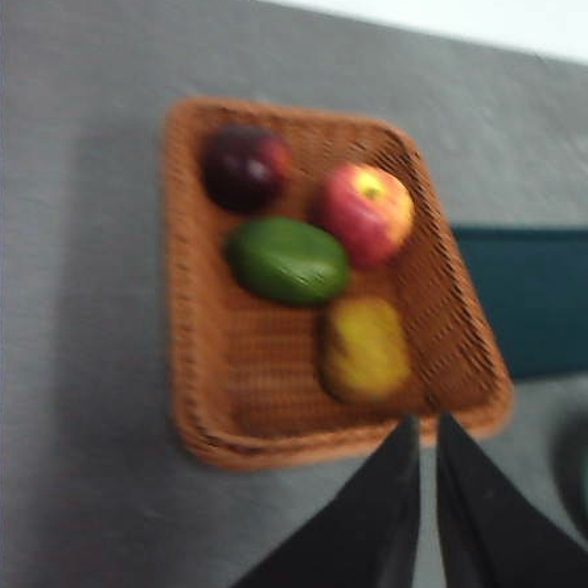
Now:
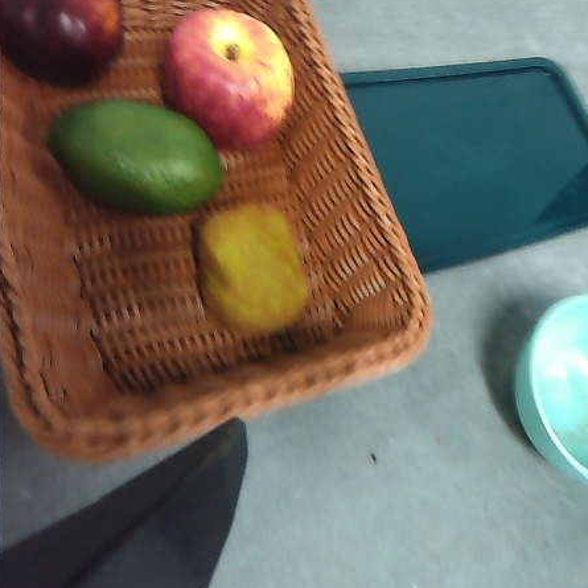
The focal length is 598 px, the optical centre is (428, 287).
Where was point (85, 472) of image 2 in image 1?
[208, 501]
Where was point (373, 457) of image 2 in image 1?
hidden
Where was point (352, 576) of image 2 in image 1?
out of view
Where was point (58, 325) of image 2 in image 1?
[216, 369]
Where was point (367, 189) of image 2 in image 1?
[464, 298]
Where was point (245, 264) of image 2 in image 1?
[361, 340]
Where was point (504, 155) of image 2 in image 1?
[574, 297]
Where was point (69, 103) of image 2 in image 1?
[242, 225]
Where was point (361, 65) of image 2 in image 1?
[457, 224]
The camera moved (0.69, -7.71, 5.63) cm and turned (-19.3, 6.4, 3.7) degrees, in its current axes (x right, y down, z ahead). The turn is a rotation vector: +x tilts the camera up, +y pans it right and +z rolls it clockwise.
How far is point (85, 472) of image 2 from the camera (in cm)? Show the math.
Match in image 1: (208, 501)
Lens distortion: small
Without the rotation = (208, 501) rotated by (19.3, -6.4, -3.7) degrees = (153, 311)
Shift in y = 311 − 472 = -161 px
Pixels from centre = 311 − 287 = 24 px
Depth = (focal length × move down − pixels from centre × move ahead) / shift = (598 × (-7.71) − 24 × 5.63) / (-161) = (-4610.58 − 135.12) / (-161) = -4745.7 / (-161) = 29.5 cm
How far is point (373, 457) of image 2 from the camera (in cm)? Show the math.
Match in image 1: hidden, so can't triangulate
Depth ≈ 35.2 cm
